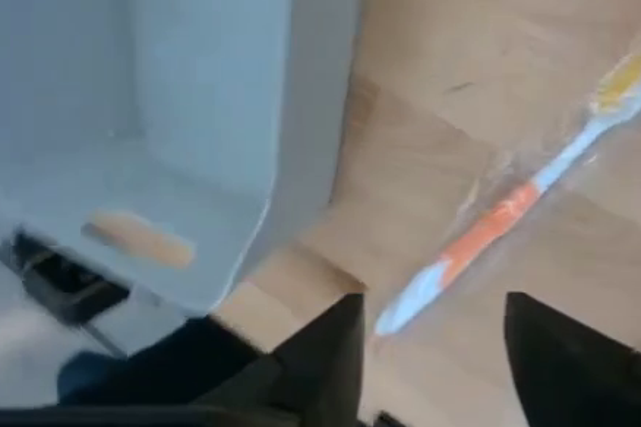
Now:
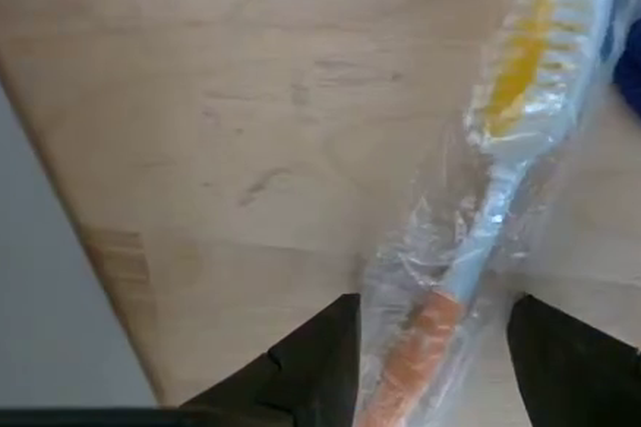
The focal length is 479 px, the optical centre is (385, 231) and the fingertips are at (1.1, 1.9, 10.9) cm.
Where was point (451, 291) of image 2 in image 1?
[535, 184]
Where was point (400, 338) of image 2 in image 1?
[495, 202]
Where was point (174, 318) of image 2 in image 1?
[370, 143]
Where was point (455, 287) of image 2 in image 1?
[538, 182]
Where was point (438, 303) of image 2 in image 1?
[525, 189]
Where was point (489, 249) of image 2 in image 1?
[563, 167]
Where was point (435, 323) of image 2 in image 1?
[520, 199]
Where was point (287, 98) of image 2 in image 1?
[499, 47]
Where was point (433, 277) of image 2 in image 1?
[528, 171]
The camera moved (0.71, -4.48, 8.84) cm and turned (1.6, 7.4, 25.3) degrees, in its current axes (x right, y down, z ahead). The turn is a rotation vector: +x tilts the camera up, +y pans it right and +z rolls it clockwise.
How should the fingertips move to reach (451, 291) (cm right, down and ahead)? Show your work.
Same point in image 1: (535, 184)
Lens distortion: small
Corrected for the turn = (535, 184) rotated by (-1.6, -7.4, -25.3) degrees = (441, 154)
Parallax in y = 154 - 291 = -137 px
Pixels from centre = 154 - 231 = -77 px
Depth = (focal length * move down - pixels from centre * move ahead) / parallax = (479 * (-4.48) - (-77) * 8.84) / (-137) = (-2145.92 - (-680.68)) / (-137) = -1465.24 / (-137) = 10.7 cm
Right of the camera = (x - centre x) * depth / focal length = (451 - 385) * 10.7 / 479 = 1.5 cm
Down from the camera = (y - centre y) * depth / focal length = (291 - 231) * 10.7 / 479 = 1.3 cm
Offset = (right, down, depth) - fingertips = (1.5, 1.3, 10.7) - (1.1, 1.9, 10.9) = (0.4, -0.6, -0.2) cm
Would closing now pinch that exact spot? yes
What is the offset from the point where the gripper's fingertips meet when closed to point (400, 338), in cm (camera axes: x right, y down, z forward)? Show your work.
Same point in image 1: (495, 202)
Lens distortion: small
Corrected for the turn = (495, 202) rotated by (-1.6, -7.4, -25.3) degrees = (414, 185)
Parallax in y = 185 - 338 = -153 px
Pixels from centre = 185 - 231 = -46 px
Depth = (focal length * move down - pixels from centre * move ahead) / parallax = (479 * (-4.48) - (-46) * 8.84) / (-153) = (-2145.92 - (-406.64)) / (-153) = -1739.28 / (-153) = 11.4 cm
Right of the camera = (x - centre x) * depth / focal length = (400 - 385) * 11.4 / 479 = 0.4 cm
Down from the camera = (y - centre y) * depth / focal length = (338 - 231) * 11.4 / 479 = 2.5 cm
Offset = (right, down, depth) - fingertips = (0.4, 2.5, 11.4) - (1.1, 1.9, 10.9) = (-0.7, 0.6, 0.5) cm
Would closing now pinch that exact spot? yes
